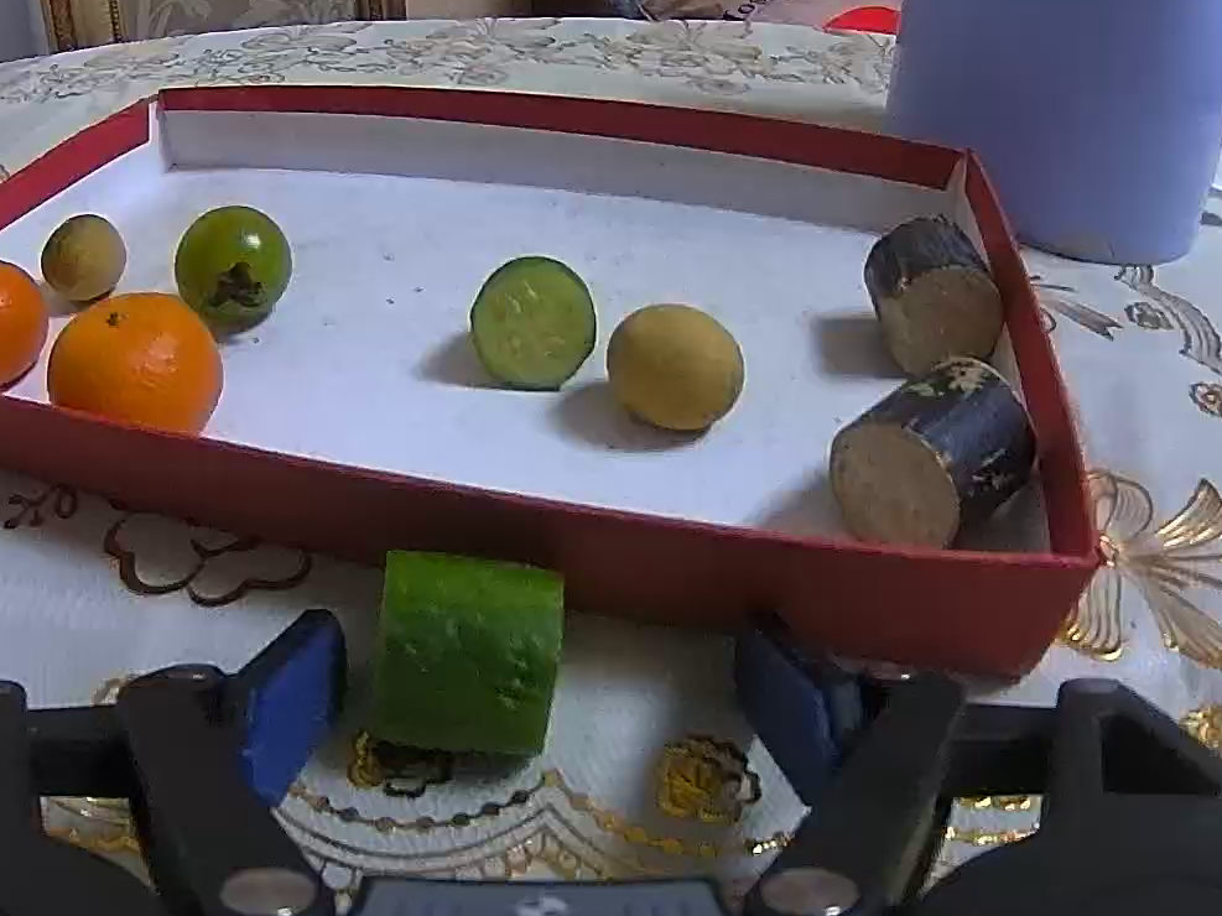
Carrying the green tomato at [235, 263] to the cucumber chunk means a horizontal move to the right in the frame.
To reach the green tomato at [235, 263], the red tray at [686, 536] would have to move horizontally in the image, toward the left.
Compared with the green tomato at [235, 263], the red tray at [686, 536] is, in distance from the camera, closer.
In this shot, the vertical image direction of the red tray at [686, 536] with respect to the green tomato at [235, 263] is down.
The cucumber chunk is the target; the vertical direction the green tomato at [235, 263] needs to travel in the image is down.
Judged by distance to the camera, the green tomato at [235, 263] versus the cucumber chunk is farther.
